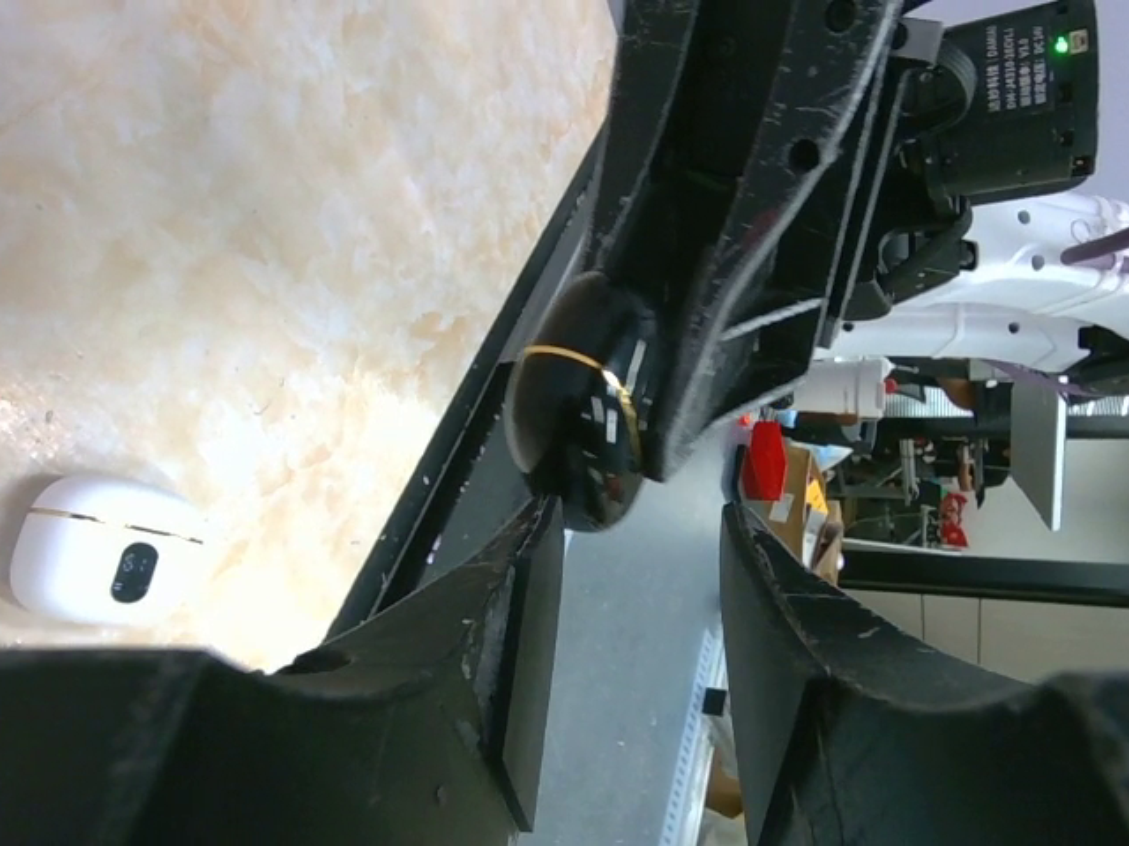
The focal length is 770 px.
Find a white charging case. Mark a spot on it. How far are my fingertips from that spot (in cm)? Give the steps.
Where the fingertips would meet: pixel (635, 522), depth: about 14.9 cm
White charging case: pixel (110, 563), depth: about 22.9 cm
Forward = object depth - fingertip depth = 22.9 - 14.9 = 8.0 cm
Right of the fingertips: about -15.9 cm
Down from the fingertips: about 2.3 cm
Straight-line distance = sqrt(forward^2 + right^2 + down^2) = sqrt(8.0^2 + (-15.9)^2 + 2.3^2) = 17.9 cm
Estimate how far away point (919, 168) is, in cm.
25.4
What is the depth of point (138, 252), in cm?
26.2
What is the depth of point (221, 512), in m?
0.292
